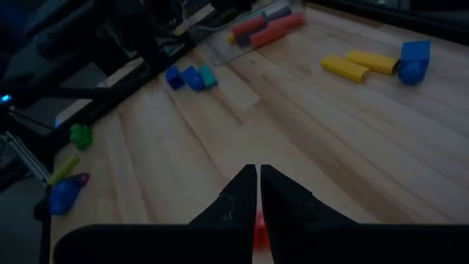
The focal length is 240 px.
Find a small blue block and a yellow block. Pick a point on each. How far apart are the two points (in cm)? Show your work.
Small blue block: pixel (174, 81), depth ≈ 54.5 cm
Yellow block: pixel (379, 63), depth ≈ 35.9 cm
Gap across the image ≈ 35.8 cm
Depth gap = 54.5 - 35.9 = 18.6 cm
Straight-line distance = sqrt(gap across the image^2 + depth gap^2) = sqrt(35.8^2 + 18.6^2) = 40.3 cm
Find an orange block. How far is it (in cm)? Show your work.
Position in the image: (271, 34)
Opposite edges: (251, 43), (284, 27)
Span in the image = sqrt((284 - 251)^2 + (43 - 27)^2) = 37 px
Actual span ≈ 8.2 cm
Depth = focal length * actual span / span in the image = 240 * 8.2 / 37 = 53.2 cm
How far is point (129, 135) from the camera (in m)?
0.532
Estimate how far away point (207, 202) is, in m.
0.356
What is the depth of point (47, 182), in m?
0.531
